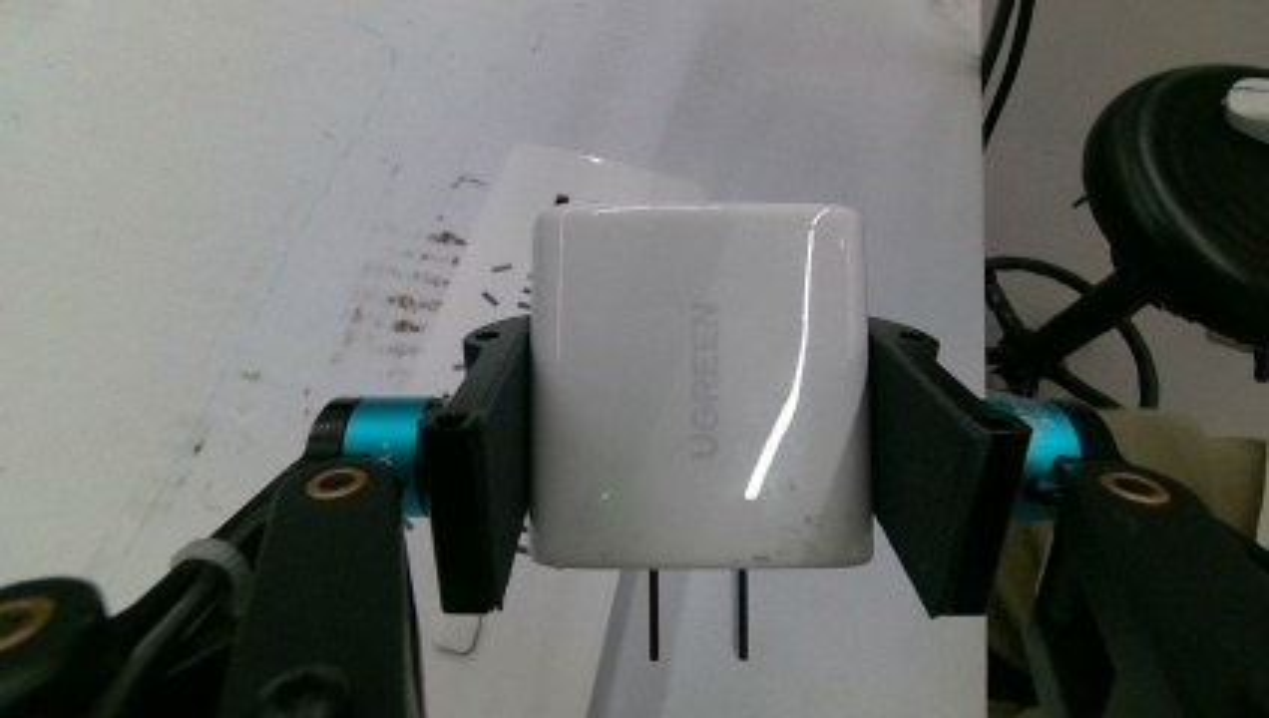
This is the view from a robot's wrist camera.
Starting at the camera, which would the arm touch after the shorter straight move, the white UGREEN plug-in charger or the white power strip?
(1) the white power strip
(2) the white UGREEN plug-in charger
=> 2
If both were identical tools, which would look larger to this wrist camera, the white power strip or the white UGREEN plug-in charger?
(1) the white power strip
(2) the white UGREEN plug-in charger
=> 2
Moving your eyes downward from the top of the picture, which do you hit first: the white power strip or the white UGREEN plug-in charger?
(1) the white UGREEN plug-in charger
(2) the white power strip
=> 1
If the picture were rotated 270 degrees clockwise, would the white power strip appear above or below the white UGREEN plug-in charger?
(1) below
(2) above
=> 1
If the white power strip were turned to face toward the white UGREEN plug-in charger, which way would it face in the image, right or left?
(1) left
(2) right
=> 2
